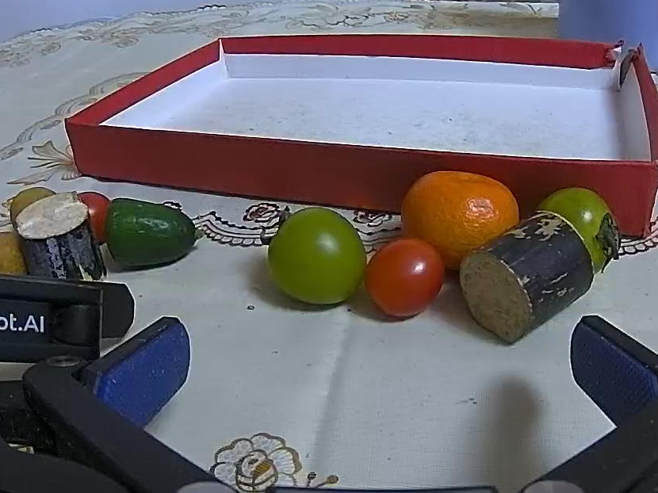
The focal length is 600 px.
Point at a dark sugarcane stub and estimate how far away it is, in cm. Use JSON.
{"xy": [59, 243], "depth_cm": 21.2}
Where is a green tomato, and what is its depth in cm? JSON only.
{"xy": [316, 255], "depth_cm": 20.1}
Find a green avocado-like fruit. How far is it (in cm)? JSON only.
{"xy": [150, 234], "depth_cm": 23.1}
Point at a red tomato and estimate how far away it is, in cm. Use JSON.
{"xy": [405, 277], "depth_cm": 19.7}
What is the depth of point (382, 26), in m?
0.61
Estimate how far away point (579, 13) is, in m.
0.48
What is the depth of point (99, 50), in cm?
61.2
